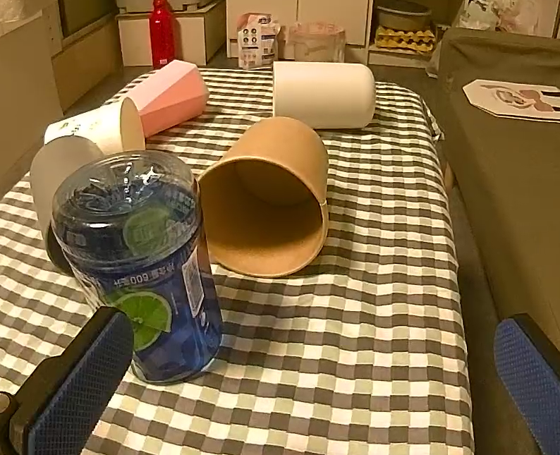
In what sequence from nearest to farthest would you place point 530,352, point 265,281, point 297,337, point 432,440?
point 530,352 < point 432,440 < point 297,337 < point 265,281

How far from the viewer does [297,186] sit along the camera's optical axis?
1.096 ft

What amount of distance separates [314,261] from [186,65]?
0.27 meters

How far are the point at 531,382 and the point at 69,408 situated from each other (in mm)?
97

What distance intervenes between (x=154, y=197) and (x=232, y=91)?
379mm

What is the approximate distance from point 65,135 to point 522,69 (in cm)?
118.1

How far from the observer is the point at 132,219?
17.0cm

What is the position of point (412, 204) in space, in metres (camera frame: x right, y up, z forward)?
(0.108, 0.018, 0.343)

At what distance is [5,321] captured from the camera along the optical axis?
24.8 cm

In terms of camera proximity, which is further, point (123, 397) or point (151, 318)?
point (123, 397)

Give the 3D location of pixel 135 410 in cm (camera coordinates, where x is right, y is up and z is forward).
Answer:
(-7.8, -9.8, 20.9)

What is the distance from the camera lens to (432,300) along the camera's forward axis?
0.26 m

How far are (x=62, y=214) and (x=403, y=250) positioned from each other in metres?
0.23

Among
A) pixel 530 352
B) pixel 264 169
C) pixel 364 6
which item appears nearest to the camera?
pixel 530 352

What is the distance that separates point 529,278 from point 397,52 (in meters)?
1.67

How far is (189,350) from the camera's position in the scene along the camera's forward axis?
0.701 ft

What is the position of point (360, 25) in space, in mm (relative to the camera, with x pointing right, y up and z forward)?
(369, 951, 1869)

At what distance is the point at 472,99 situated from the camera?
98.5cm

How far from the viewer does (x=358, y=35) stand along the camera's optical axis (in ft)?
6.24

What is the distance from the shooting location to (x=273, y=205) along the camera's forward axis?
13.28 inches

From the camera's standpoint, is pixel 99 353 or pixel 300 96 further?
pixel 300 96

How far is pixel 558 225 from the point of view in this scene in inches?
24.74
